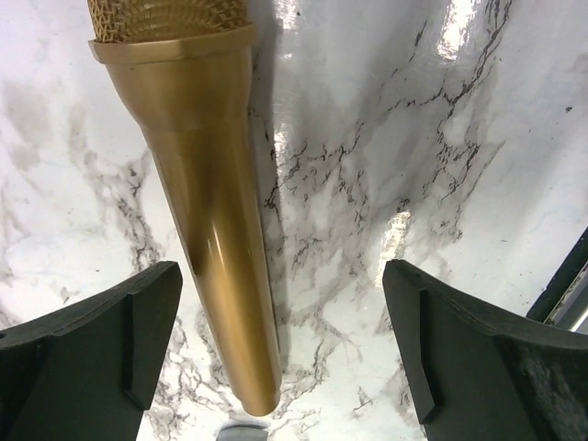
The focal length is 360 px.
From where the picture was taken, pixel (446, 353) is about 9 cm away.
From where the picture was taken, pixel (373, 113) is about 14 cm away.
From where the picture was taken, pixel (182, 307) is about 21 cm away.
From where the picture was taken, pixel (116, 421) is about 10 cm away.
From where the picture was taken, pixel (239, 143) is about 13 cm away.
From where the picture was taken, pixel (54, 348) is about 7 cm away.
